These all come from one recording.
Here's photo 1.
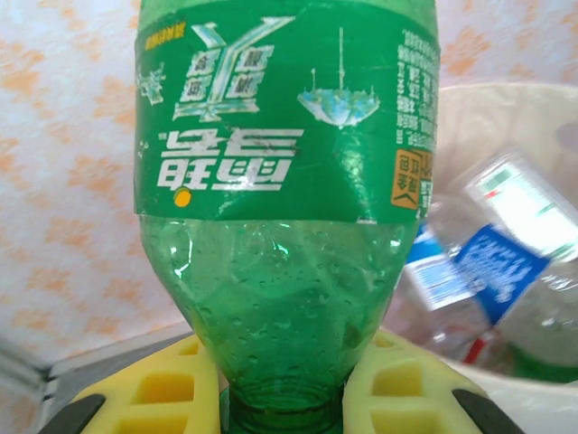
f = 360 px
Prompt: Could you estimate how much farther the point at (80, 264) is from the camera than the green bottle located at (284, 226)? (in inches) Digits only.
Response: 16

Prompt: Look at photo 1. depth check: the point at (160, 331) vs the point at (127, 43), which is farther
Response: point at (160, 331)

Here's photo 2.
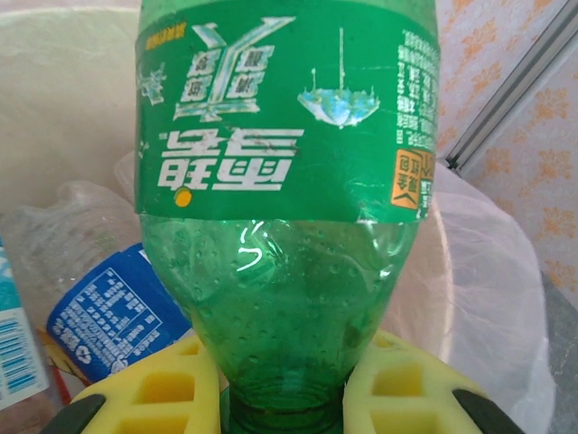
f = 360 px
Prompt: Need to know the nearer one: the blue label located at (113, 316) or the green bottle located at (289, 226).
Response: green bottle

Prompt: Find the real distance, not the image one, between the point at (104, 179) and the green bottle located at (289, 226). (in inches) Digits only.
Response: 11

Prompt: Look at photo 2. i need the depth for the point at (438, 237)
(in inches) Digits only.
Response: 6

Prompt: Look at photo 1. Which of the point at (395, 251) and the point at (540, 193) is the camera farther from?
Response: point at (540, 193)

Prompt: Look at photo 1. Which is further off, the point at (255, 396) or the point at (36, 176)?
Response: point at (36, 176)

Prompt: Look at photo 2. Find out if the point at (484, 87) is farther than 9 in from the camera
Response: yep

